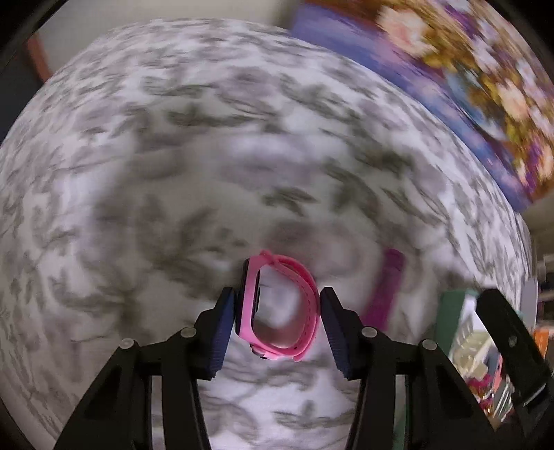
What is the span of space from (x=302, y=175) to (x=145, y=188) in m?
0.118

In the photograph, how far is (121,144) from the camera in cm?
13.7

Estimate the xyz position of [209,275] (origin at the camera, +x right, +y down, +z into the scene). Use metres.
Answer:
(-0.042, 0.023, 0.129)

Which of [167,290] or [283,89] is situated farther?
[283,89]

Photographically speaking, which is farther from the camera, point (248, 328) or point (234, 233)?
point (234, 233)

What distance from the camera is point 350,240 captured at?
14.9 cm

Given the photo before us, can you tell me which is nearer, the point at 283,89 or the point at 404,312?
the point at 404,312

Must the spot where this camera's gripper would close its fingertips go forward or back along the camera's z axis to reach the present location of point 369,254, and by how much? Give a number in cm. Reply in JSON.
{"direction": "forward", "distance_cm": 1.9}

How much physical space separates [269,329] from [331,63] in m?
0.310

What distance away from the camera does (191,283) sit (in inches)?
4.94

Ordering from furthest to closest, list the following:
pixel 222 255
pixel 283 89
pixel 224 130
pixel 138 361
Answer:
pixel 283 89 → pixel 224 130 → pixel 222 255 → pixel 138 361

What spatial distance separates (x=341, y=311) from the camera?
9.0 centimetres

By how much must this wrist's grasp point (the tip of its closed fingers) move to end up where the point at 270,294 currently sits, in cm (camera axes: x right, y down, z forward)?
(-0.3, 0.1, 0.2)

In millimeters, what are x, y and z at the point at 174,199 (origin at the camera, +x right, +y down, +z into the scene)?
(-71, -26, 135)

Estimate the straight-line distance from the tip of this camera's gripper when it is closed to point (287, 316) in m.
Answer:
0.018

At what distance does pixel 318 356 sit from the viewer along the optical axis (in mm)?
127

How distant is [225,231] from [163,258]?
4.6cm

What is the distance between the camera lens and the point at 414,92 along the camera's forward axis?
0.705ft

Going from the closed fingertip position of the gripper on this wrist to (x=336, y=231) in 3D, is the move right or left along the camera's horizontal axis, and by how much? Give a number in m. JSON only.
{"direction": "right", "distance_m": 0.044}

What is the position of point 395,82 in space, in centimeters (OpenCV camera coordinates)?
(18.0, -23.4, 21.7)

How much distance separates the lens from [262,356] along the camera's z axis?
0.117 m

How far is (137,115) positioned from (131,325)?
0.182 m

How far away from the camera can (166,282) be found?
0.123m

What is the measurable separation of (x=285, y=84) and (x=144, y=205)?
17.7 centimetres

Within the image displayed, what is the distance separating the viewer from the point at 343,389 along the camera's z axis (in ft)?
0.405

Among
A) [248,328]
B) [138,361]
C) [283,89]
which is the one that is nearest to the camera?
[138,361]

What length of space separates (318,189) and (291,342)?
11.0 cm
